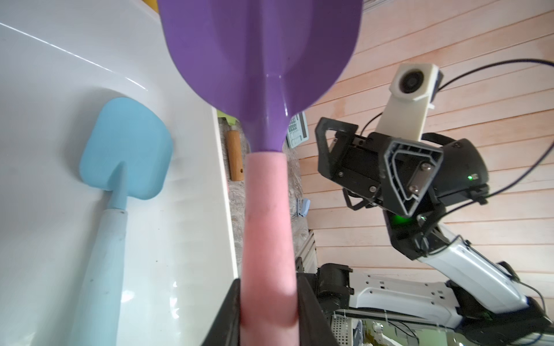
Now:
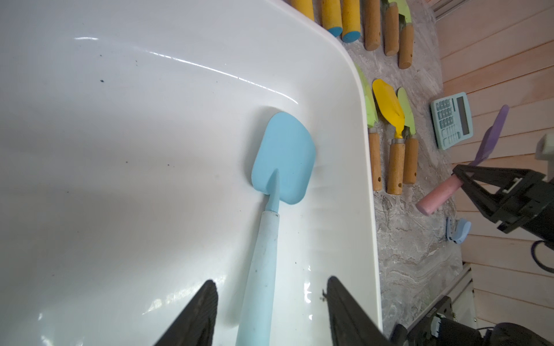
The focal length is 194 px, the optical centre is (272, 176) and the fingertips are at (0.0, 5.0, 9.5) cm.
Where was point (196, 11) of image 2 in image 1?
out of view
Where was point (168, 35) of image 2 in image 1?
out of view
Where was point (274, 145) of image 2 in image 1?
[115, 134]
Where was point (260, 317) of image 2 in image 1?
[101, 329]
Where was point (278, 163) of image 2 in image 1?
[123, 156]
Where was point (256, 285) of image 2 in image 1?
[92, 296]
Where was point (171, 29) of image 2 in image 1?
out of view
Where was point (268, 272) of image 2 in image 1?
[110, 277]
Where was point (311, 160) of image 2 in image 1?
[167, 152]
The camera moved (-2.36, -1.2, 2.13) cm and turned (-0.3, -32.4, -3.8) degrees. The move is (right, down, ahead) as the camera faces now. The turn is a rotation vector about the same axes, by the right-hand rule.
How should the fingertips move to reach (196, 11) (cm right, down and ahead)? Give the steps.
Match in image 1: out of view, so can't triangulate
Estimated depth ~ 12.6 cm
Right of the camera ~ -4.9 cm
Down from the camera ~ -10.1 cm
Offset = (right, down, depth) - fingertips = (-4.9, -10.1, 12.6) - (0.0, 5.0, 9.5) = (-4.9, -15.1, 3.1) cm
Would the fingertips close on that exact spot? no
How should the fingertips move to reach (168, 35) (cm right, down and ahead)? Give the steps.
Match in image 1: out of view, so can't triangulate
Estimated depth ~ 14.0 cm
Right of the camera ~ -7.5 cm
Down from the camera ~ -9.6 cm
Offset = (right, down, depth) - fingertips = (-7.5, -9.6, 14.0) - (0.0, 5.0, 9.5) = (-7.5, -14.6, 4.5) cm
Would the fingertips close on that exact spot? no
